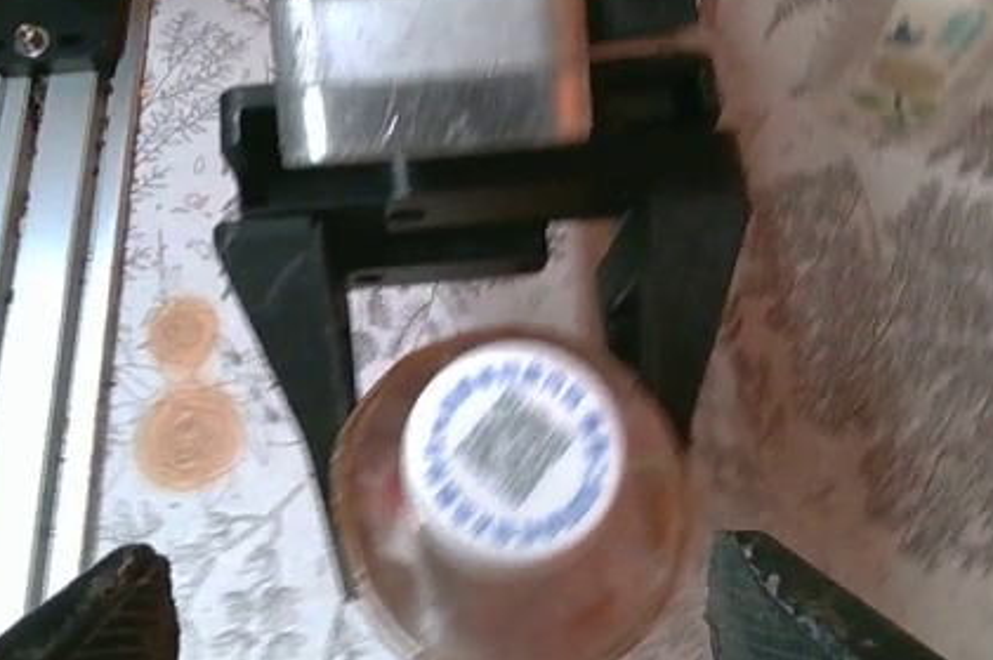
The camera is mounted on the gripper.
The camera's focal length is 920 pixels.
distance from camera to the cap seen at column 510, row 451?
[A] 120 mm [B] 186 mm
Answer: A
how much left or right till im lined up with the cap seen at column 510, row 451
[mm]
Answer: Right by 9 mm.
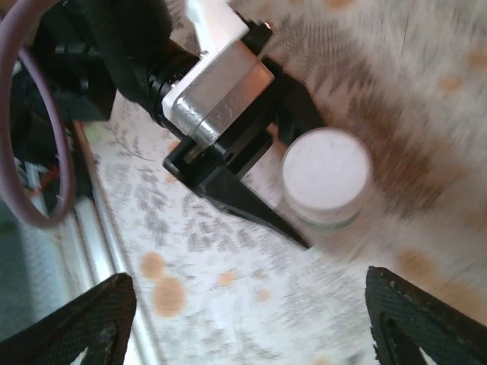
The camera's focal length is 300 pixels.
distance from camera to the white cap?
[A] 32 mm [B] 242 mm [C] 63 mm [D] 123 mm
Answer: D
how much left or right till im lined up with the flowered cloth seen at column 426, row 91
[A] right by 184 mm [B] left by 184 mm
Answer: A
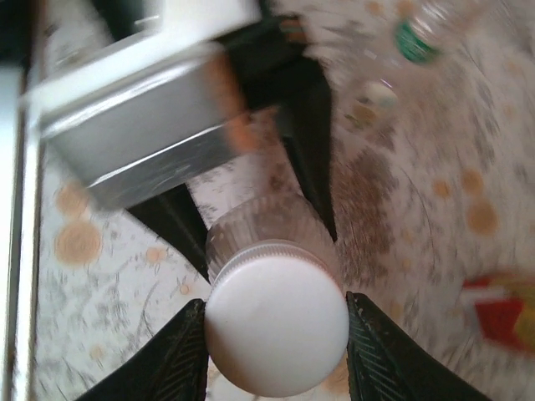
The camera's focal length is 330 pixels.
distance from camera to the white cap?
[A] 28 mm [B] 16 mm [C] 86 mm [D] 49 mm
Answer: C
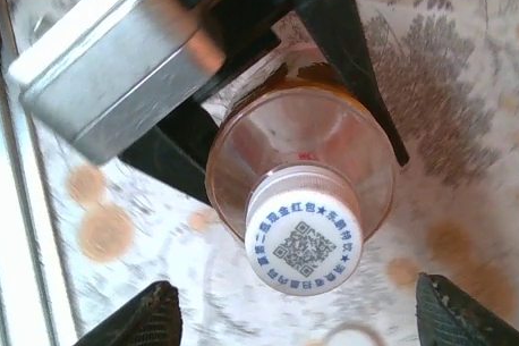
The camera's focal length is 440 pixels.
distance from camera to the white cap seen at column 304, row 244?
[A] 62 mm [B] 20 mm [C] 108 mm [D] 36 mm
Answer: C
